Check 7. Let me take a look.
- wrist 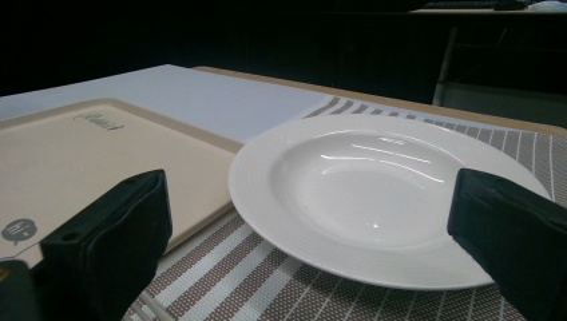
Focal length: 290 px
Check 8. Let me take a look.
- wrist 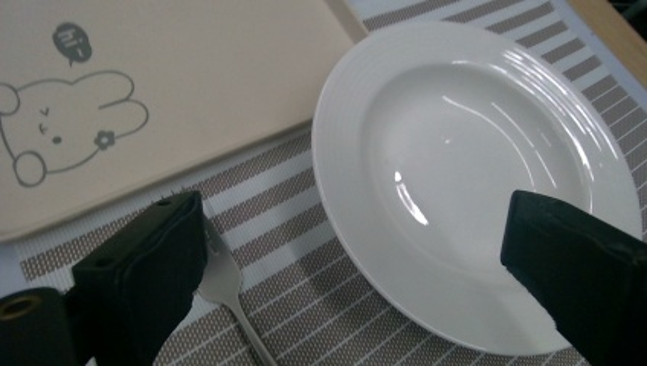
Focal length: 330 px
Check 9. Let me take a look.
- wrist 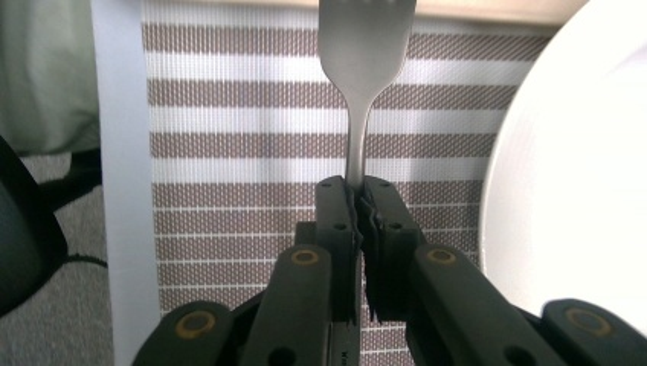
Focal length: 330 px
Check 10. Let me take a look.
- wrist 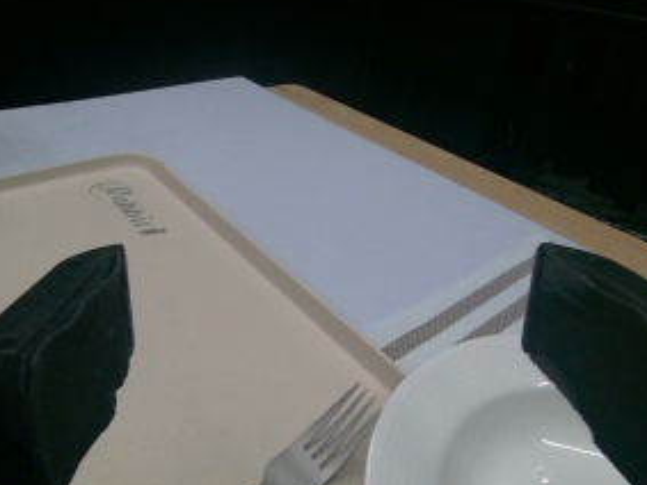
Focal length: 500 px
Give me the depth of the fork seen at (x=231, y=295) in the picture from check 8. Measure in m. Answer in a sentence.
The fork seen at (x=231, y=295) in the picture from check 8 sits 0.173 m from the camera.
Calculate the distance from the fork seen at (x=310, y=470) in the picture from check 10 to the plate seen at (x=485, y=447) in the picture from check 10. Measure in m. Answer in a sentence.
The actual distance between the fork seen at (x=310, y=470) in the picture from check 10 and the plate seen at (x=485, y=447) in the picture from check 10 is close to 0.081 m.
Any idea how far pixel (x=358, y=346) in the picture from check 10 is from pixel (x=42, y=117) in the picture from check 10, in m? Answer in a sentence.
The straight-line distance between pixel (x=358, y=346) in the picture from check 10 and pixel (x=42, y=117) in the picture from check 10 is 0.469 m.
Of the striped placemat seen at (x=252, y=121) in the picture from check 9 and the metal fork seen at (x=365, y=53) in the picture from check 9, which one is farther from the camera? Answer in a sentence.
Measured from the camera, the farther of the metal fork seen at (x=365, y=53) in the picture from check 9 and the striped placemat seen at (x=252, y=121) in the picture from check 9 is the striped placemat.
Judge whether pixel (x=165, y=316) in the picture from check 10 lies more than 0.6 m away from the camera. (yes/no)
No
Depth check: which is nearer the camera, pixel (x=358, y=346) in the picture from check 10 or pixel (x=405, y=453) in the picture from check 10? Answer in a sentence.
Between pixel (x=358, y=346) in the picture from check 10 and pixel (x=405, y=453) in the picture from check 10, the lens is nearest to pixel (x=405, y=453) in the picture from check 10.
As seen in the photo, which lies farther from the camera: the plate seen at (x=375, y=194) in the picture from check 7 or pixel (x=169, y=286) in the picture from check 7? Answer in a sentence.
For the plate seen at (x=375, y=194) in the picture from check 7 versus pixel (x=169, y=286) in the picture from check 7, the deeper object is the plate seen at (x=375, y=194) in the picture from check 7.
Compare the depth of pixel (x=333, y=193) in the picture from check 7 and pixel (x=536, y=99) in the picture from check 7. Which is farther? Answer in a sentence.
Looking at pixel (x=333, y=193) in the picture from check 7 and pixel (x=536, y=99) in the picture from check 7, the one further back is pixel (x=536, y=99) in the picture from check 7.
